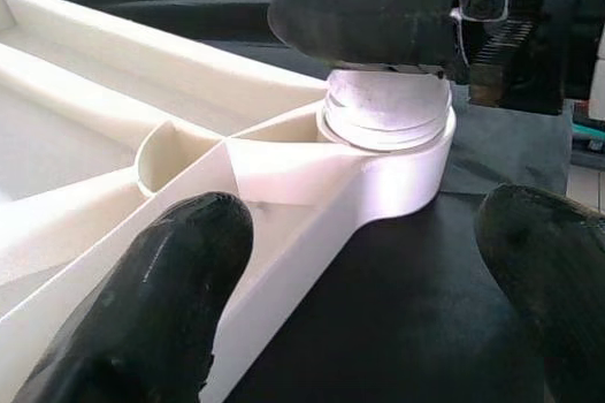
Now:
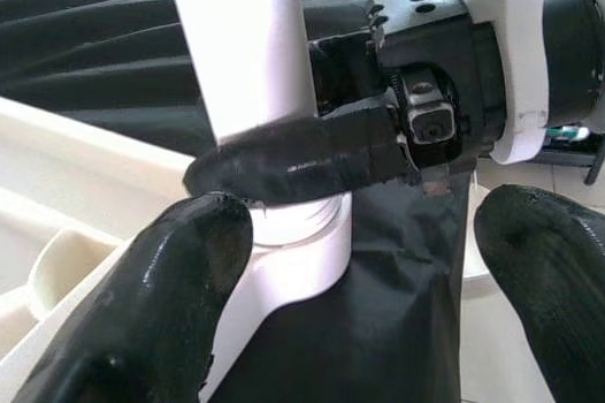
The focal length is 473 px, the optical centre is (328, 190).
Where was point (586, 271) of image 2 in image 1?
on the gripper
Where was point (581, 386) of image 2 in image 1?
on the gripper
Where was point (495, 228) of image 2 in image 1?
on the gripper
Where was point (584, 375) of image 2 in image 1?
on the gripper
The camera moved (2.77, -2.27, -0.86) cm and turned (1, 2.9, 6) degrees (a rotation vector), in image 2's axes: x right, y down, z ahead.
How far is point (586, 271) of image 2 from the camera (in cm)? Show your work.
In image 1: it moves with the camera, so can't triangulate
Estimated depth ≈ 6.8 cm
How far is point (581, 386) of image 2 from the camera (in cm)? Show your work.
In image 1: it moves with the camera, so can't triangulate
Estimated depth ≈ 6.8 cm
